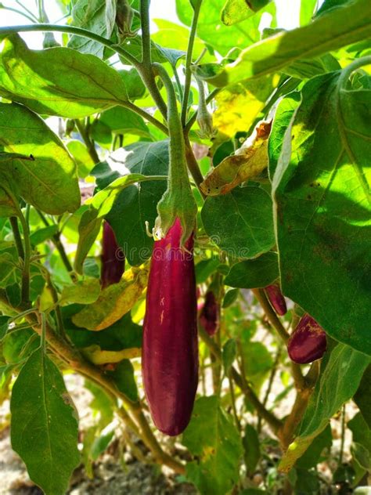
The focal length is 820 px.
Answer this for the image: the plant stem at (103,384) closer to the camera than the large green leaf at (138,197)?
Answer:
no
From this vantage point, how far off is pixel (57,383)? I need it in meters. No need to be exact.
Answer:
about 0.66 meters
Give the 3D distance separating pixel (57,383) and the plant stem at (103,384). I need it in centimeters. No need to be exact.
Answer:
about 10 centimeters
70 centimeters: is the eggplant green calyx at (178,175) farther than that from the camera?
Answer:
no
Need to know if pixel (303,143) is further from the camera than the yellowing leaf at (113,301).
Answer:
no
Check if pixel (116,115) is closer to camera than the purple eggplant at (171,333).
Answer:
no
